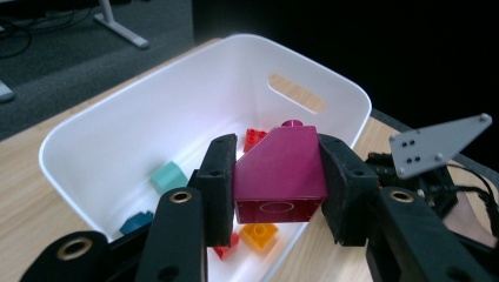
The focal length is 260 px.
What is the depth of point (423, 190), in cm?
25.2
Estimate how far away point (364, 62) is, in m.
0.87
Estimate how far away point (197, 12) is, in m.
1.37
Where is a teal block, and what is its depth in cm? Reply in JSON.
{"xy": [168, 179], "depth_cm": 29.3}
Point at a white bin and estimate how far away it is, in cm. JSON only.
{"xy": [206, 96], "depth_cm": 32.3}
